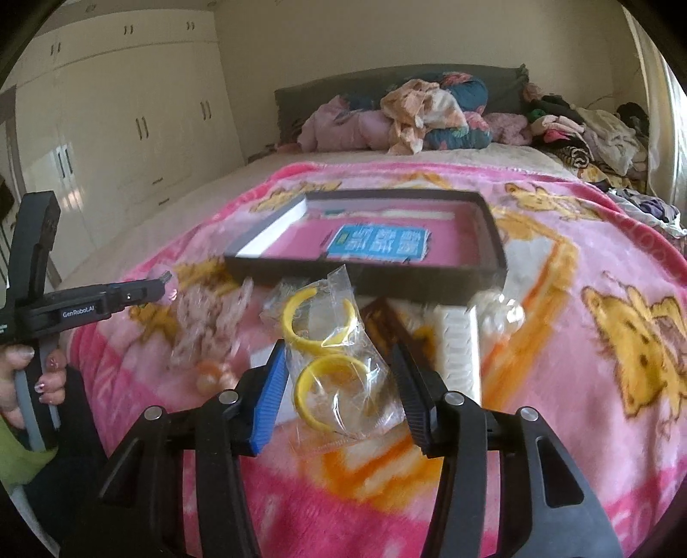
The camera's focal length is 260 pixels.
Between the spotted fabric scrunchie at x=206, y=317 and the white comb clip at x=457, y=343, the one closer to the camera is the white comb clip.
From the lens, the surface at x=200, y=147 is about 2.129 meters away.
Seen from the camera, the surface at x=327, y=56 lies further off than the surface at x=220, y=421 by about 1.645 meters.
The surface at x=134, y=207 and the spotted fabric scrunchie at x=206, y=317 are 2.244 meters apart.
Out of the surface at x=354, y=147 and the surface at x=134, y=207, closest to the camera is the surface at x=354, y=147.
